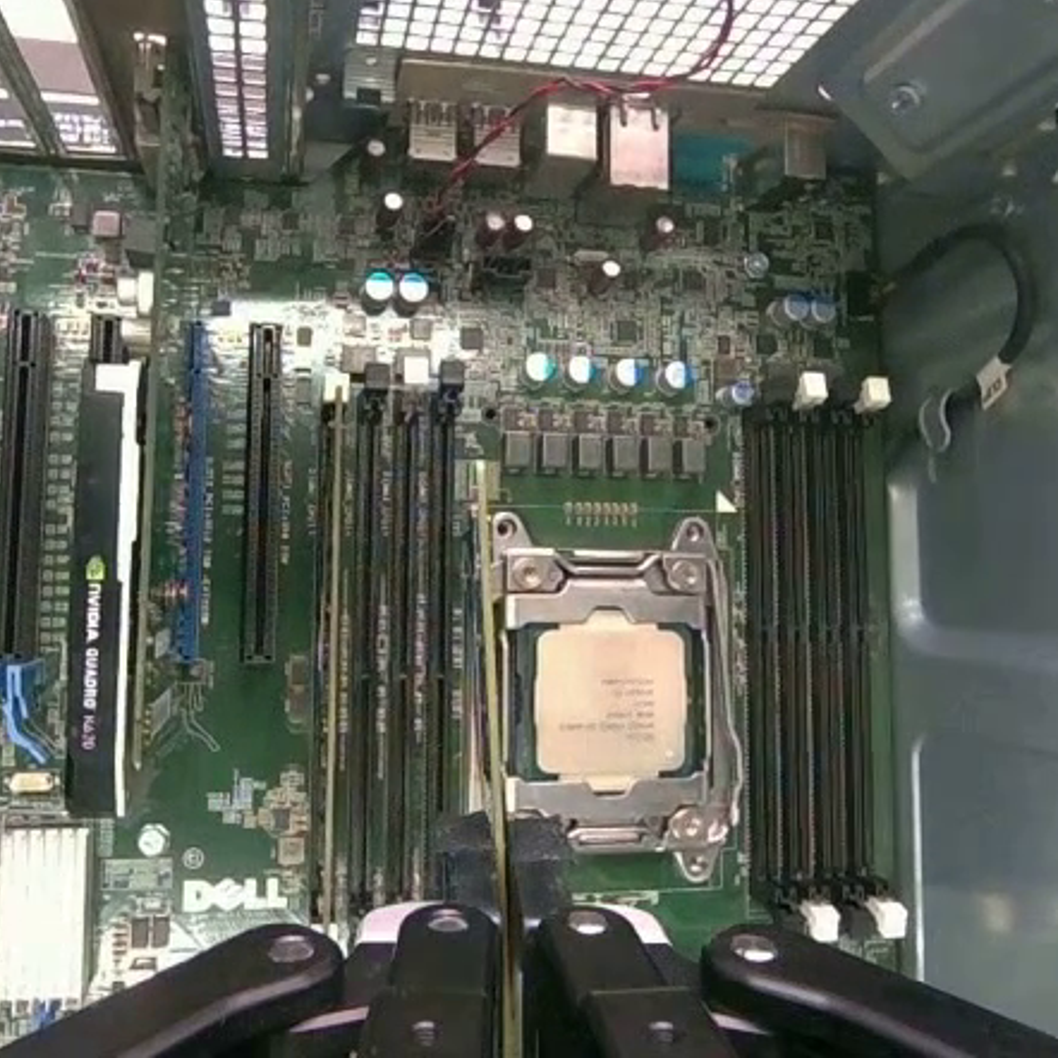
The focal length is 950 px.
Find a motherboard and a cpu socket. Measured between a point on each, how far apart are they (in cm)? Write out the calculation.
Motherboard: pixel (207, 542), depth ≈ 25.3 cm
Cpu socket: pixel (616, 637), depth ≈ 26.2 cm
Offset in the image plane ≈ 11.4 cm
Depth offset = 26.2 − 25.3 = 0.9 cm
Total distance = √(offset in the image plane² + depth offset²) = √(11.4² + 0.9²) = 11.4 cm
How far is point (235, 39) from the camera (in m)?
0.196
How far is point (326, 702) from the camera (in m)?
0.254
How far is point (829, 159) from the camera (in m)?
0.286
